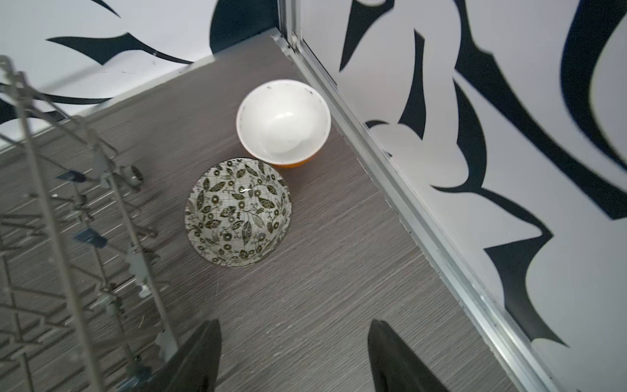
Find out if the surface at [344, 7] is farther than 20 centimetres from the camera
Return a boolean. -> true
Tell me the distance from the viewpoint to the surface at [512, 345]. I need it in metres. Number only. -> 0.300
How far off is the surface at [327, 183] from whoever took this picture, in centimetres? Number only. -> 32.6
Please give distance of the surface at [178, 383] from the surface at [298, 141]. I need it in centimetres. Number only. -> 29.6
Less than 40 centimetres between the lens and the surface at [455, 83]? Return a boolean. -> true
